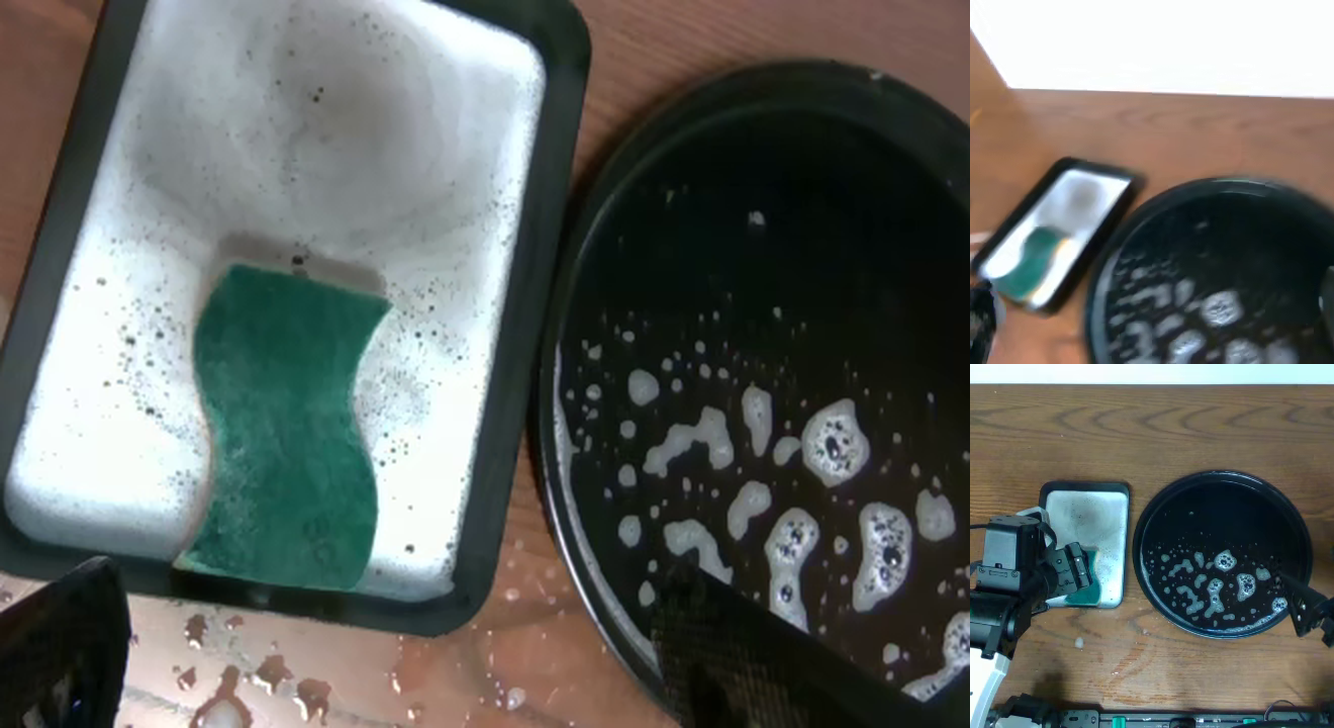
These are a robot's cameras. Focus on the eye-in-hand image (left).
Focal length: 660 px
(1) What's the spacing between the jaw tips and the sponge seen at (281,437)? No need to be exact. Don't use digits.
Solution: Fifteen centimetres.
